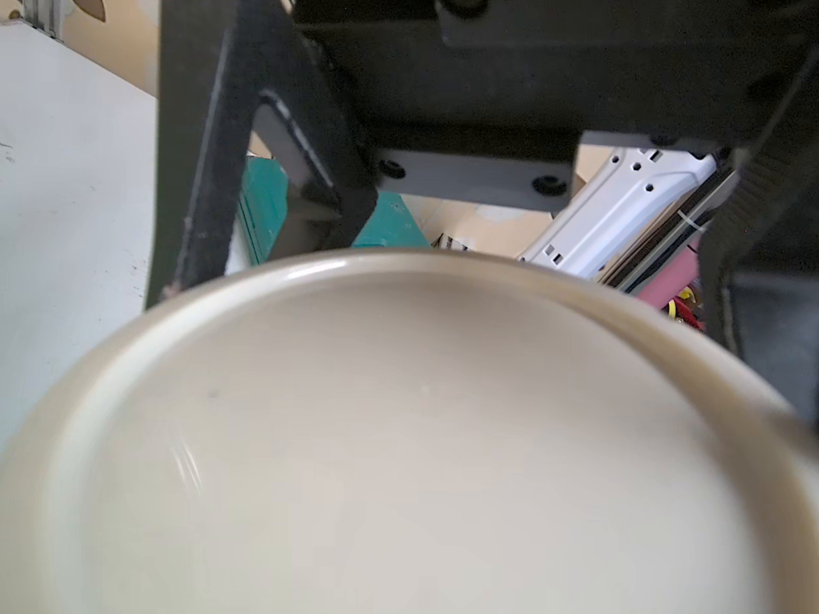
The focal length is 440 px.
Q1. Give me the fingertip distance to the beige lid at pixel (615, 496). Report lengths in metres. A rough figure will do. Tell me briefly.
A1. 0.05 m away.

